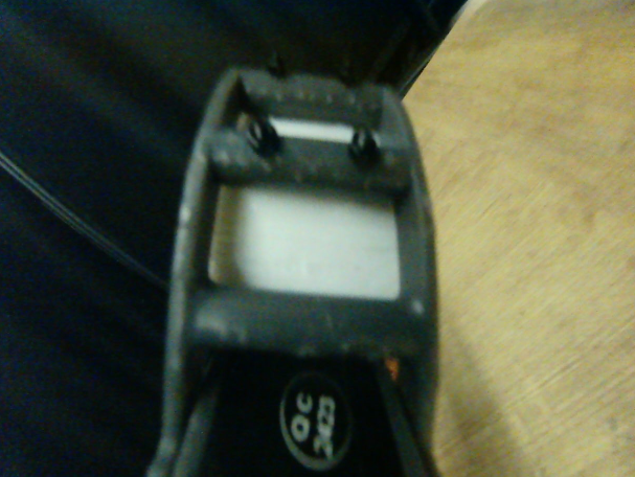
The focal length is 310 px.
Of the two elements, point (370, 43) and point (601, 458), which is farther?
point (370, 43)

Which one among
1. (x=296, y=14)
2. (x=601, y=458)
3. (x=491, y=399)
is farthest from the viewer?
(x=296, y=14)

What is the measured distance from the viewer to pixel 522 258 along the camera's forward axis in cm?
26.0

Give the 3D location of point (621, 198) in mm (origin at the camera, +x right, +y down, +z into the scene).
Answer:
(194, -26, 217)

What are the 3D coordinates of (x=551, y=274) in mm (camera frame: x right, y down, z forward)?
(159, 24, 236)

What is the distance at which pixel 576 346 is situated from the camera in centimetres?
20.3

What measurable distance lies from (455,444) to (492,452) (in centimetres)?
2.9

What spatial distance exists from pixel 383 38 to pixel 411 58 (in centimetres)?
7.6

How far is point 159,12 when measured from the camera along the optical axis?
542 millimetres

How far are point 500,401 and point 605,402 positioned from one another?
0.202 ft

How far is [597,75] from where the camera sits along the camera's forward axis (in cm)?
27.4

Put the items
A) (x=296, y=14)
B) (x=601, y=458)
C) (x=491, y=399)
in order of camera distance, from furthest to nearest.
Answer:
(x=296, y=14)
(x=491, y=399)
(x=601, y=458)

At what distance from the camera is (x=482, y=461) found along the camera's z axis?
0.719ft

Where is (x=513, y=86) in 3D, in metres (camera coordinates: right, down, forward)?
(0.217, -0.170, 0.365)

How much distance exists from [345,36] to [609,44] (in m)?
0.496

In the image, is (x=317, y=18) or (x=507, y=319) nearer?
(x=507, y=319)

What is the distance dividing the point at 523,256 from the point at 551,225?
0.030m

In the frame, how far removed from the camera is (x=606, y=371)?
18.4 centimetres

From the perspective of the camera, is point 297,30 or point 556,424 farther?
point 297,30

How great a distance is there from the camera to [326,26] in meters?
0.633

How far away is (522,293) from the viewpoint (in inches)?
9.77

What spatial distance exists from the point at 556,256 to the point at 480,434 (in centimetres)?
13.0

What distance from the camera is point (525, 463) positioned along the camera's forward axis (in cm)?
19.7
